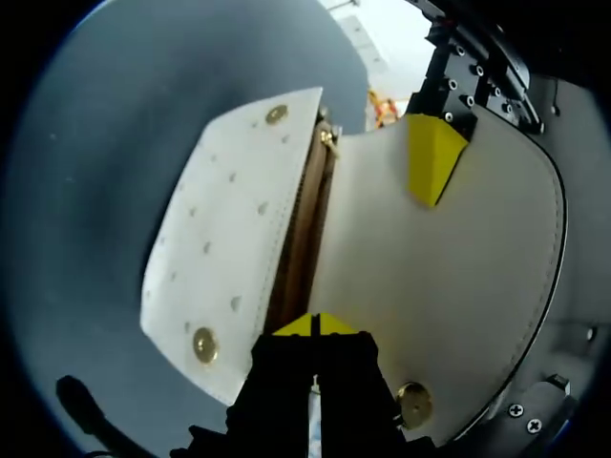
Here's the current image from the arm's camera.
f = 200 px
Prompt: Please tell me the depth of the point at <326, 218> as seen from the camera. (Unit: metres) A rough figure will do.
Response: 0.12

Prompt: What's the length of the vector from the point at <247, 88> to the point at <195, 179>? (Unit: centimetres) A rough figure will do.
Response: 18

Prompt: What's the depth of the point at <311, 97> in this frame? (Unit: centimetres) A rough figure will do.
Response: 11

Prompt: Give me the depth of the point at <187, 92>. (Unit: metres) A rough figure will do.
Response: 0.15

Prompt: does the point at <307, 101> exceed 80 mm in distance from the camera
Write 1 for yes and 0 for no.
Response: 1

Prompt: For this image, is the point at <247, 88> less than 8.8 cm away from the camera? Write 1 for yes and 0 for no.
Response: 0

